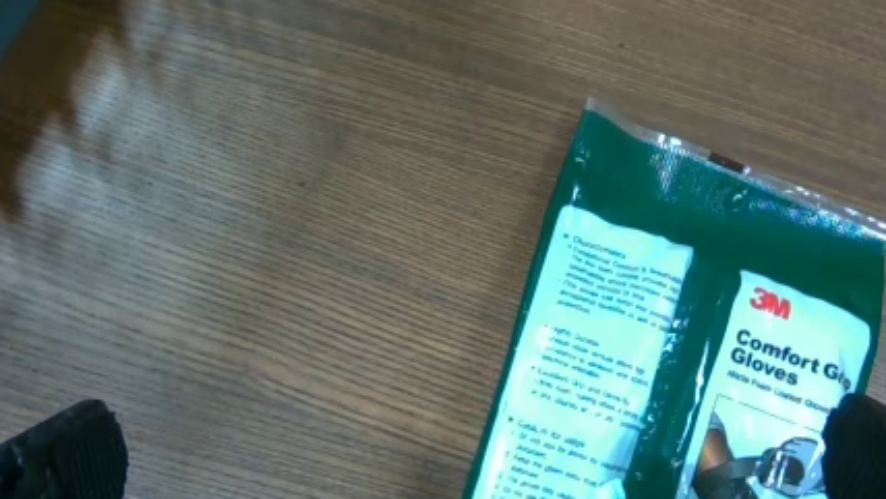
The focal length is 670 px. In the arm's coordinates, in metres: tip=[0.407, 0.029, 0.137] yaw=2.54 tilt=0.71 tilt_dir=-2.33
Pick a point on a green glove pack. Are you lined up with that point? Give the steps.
Green glove pack: at (696, 336)
Spot straight below the gripper: (418, 393)
Offset right in the image ≈ 0.098 m
Offset up in the image ≈ 0.021 m
Image right, in the arm's axes = (cos(yaw), sin(yaw)) = (cos(2.54), sin(2.54)) = (-0.824, 0.566)
Image up, in the arm's axes = (-sin(yaw), cos(yaw)) = (-0.566, -0.824)
Move = offset right × image right + offset up × image up = 0.098 × (-0.824, 0.566) + 0.021 × (-0.566, -0.824) = (-0.093, 0.038) m
Target = tip + move = (0.407, 0.029) + (-0.093, 0.038) = (0.314, 0.067) m
Distance to move = √((-0.093)² + 0.038²) = 0.100 m
Lined up (within 0.02 m)? 0.100 ≥ 0.02, so no
